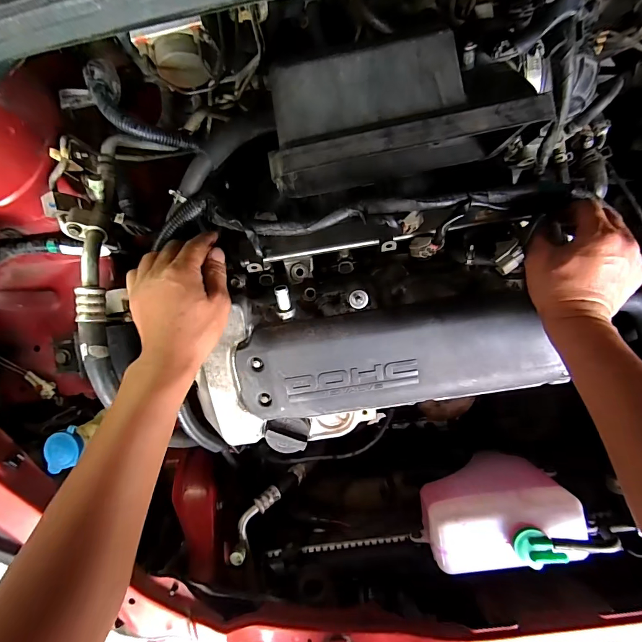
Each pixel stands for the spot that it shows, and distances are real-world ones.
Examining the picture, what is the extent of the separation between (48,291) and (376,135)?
0.486 metres

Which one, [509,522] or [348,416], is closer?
[509,522]

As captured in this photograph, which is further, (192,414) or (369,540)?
(369,540)

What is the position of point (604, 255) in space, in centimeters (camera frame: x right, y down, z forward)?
(24.6, -5.7, 31.7)

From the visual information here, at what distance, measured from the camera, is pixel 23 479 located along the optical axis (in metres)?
0.410

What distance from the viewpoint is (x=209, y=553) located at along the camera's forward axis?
1.599 ft

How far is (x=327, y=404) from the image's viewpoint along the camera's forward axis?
0.411m

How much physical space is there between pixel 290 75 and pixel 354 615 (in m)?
0.572

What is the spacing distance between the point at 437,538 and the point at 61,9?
1.957 feet

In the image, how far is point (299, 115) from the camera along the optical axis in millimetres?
300

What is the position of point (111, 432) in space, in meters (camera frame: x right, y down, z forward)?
(-0.166, 0.089, 0.290)

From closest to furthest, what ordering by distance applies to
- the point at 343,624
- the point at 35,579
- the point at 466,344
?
the point at 35,579 → the point at 466,344 → the point at 343,624

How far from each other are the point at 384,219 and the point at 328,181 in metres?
0.095

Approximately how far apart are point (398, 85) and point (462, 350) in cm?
25.3

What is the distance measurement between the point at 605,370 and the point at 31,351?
2.198 feet

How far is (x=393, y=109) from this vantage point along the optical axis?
0.295 meters

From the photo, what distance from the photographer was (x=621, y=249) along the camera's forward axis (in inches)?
12.35

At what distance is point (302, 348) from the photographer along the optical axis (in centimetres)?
39.1

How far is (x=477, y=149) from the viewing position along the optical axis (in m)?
0.393

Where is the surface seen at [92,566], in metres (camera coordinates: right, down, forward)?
(-0.160, 0.172, 0.256)

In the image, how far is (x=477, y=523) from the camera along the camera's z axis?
0.434 m

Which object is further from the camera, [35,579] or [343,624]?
[343,624]

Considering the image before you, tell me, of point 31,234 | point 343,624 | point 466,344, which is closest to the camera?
point 466,344
